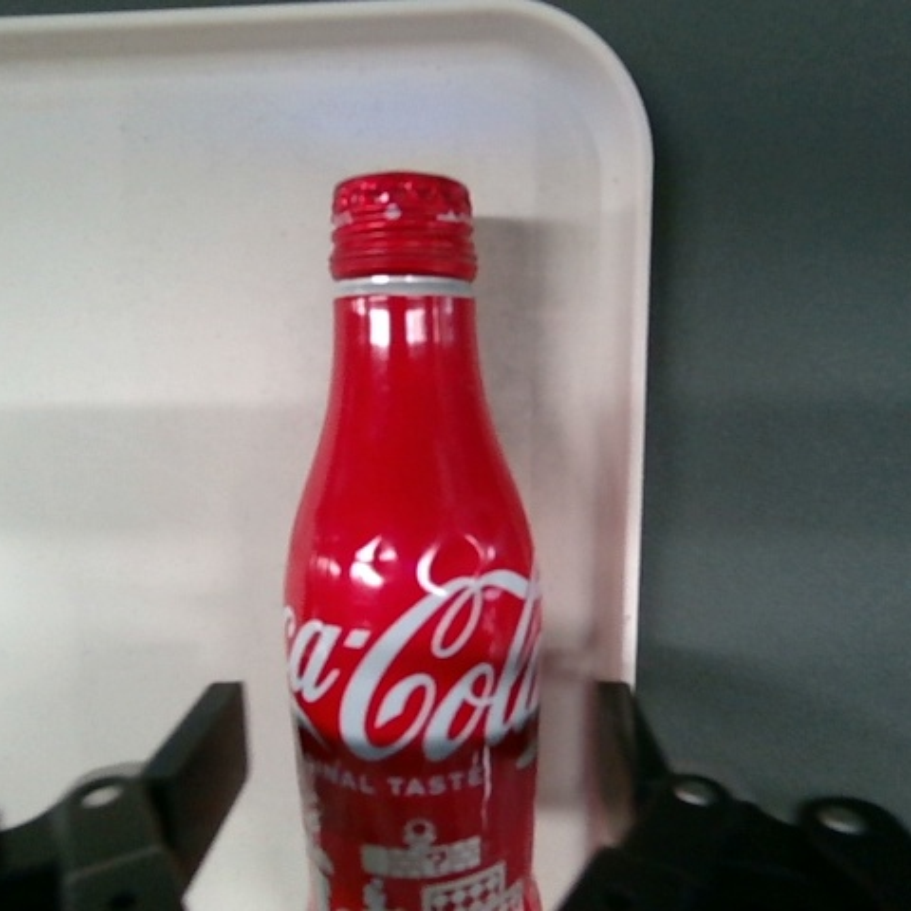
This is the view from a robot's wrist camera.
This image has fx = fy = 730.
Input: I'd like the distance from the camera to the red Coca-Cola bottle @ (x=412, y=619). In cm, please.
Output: 12.4 cm
